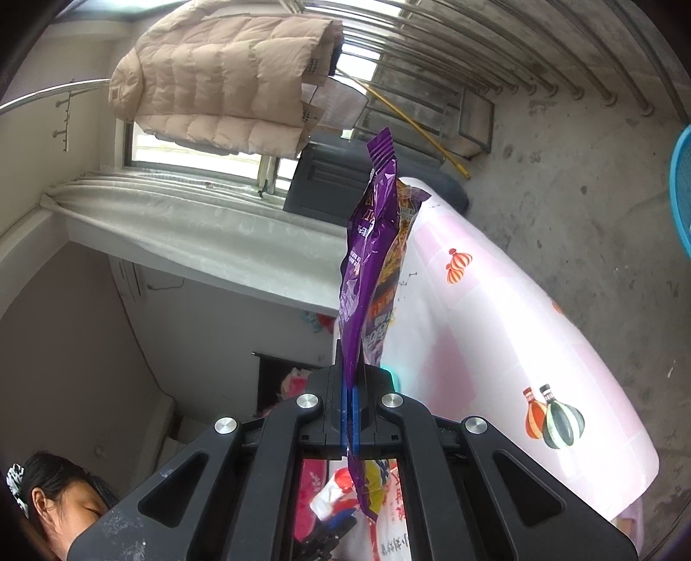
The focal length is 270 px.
Distance of the spot at <496, 324> relative to the spot at pixel <428, 230>?
Answer:
22.0 cm.
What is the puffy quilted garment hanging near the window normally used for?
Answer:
Keeping a person warm
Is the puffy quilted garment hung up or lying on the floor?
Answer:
It is hung up.
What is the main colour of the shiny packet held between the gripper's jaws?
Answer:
The packet is mainly purple.
